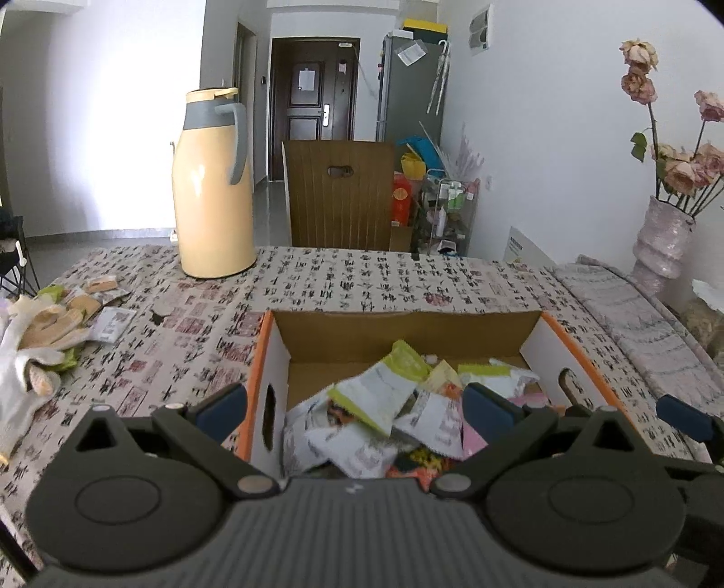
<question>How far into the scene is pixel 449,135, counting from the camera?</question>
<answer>7.9 feet</answer>
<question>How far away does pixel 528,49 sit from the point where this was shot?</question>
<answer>3.6 feet</answer>
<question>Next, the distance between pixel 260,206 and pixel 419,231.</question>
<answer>6.2 feet</answer>
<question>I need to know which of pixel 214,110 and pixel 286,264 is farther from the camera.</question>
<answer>pixel 286,264</answer>
